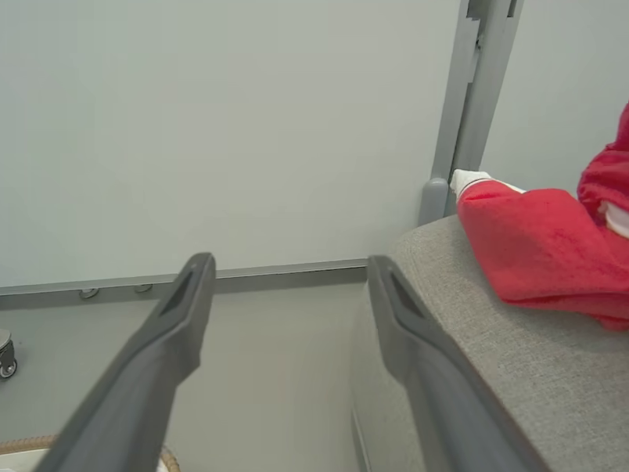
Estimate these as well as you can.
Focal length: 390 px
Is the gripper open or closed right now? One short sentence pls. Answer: The gripper is open.
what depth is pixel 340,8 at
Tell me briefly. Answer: Depth: 47.4 cm.
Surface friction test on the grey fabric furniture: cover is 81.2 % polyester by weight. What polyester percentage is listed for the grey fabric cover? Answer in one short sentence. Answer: The grey fabric cover is listed as 81.2 % polyester by weight.
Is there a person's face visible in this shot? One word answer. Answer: No
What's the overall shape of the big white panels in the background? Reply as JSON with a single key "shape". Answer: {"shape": "rectangular"}
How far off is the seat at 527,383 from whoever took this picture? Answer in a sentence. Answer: That's 23.2 cm.
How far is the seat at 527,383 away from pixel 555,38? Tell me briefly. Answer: roughly 50.0 cm
